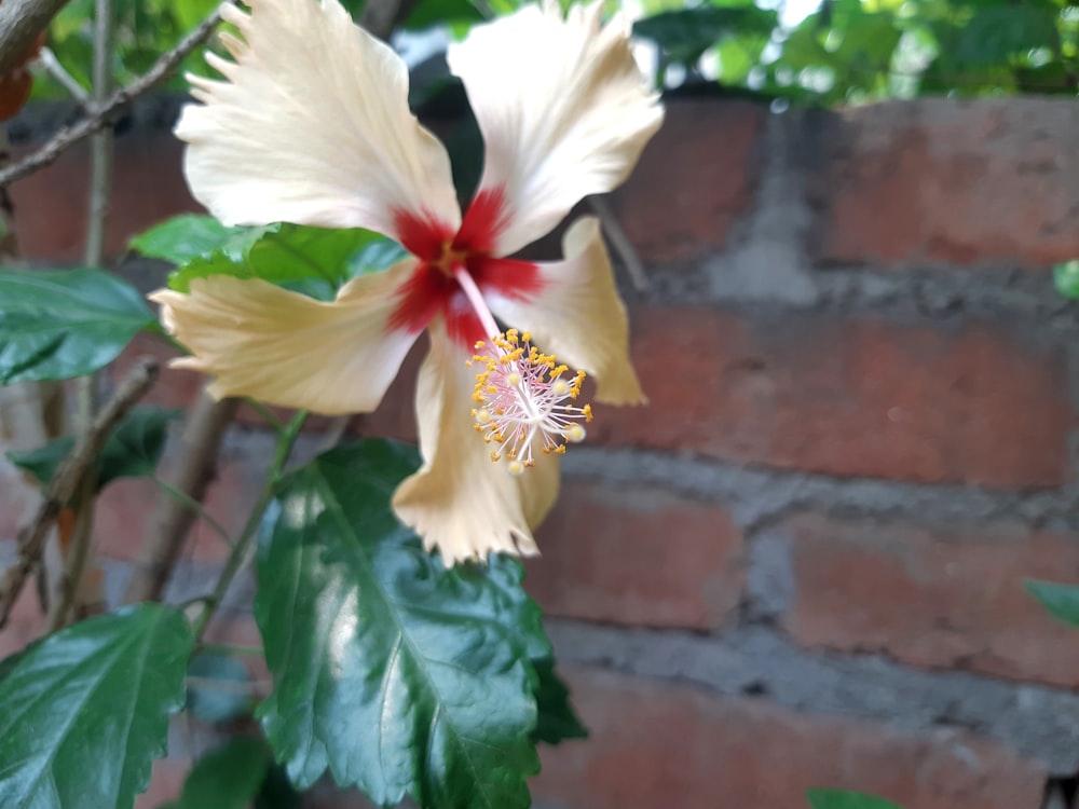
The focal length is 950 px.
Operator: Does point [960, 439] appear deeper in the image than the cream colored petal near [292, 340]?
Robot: yep
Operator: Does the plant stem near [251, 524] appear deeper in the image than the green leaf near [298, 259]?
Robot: yep
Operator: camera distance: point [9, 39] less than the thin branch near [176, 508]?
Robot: yep
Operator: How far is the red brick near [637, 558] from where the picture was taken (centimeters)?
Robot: The camera is 37.7 cm from the red brick near [637, 558].
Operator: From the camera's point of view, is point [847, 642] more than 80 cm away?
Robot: nope
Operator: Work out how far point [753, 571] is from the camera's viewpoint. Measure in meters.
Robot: That's 0.368 m.
